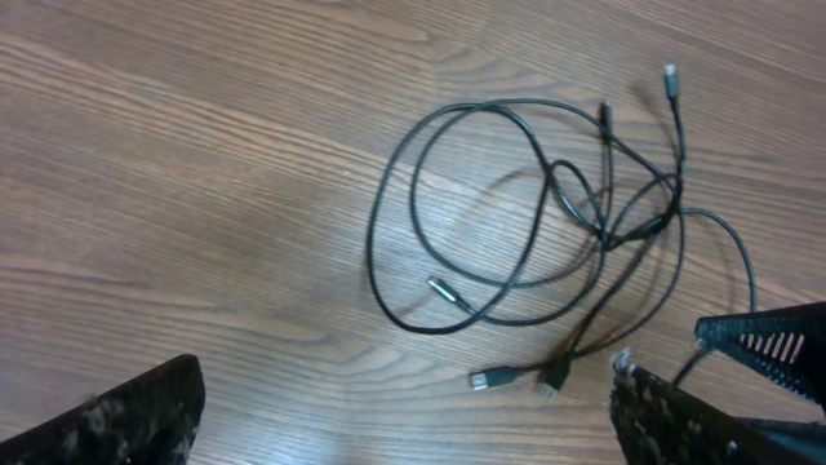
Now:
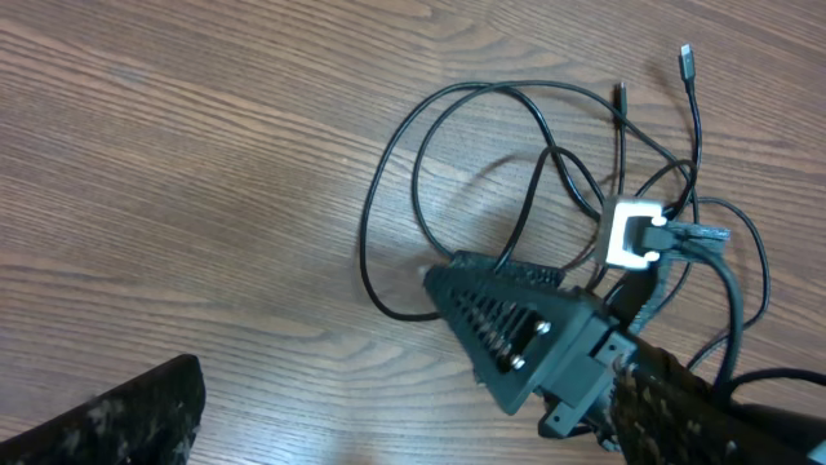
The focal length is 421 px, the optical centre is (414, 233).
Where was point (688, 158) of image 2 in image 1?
[673, 172]
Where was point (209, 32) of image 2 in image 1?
[223, 56]
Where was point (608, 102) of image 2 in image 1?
[595, 119]
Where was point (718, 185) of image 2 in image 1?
[703, 197]
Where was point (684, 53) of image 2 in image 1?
[669, 73]
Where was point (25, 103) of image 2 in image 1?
[53, 120]
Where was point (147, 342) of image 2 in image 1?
[156, 344]
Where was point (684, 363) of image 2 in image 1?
[677, 370]
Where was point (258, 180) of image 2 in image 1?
[265, 190]
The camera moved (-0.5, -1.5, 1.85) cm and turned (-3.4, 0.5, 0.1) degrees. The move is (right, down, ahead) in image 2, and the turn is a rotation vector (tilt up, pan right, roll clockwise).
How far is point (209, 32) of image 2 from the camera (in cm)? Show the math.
Match in image 1: (223, 56)
Lens distortion: small
With the camera's turn undone = (223, 56) rotated by (3.4, -0.5, -0.1) degrees = (213, 25)
Disparity in y = 25 - 32 = -7 px, too small to triangulate
Depth ~ 33.1 cm
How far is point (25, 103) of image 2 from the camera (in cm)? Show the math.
Match in image 1: (53, 120)
Lens distortion: small
With the camera's turn undone = (53, 120) rotated by (3.4, -0.5, -0.1) degrees = (40, 92)
Disparity in x = 40 - 25 = 15 px
Pixels from centre = 40 - 414 = -374 px
Depth = (focal length * move right - pixels from centre * move ahead) / disparity = (421 * (-0.5) - (-374) * 1.85) / 15 = (-210.5 - (-691.9)) / 15 = 481.4 / 15 = 32.1 cm
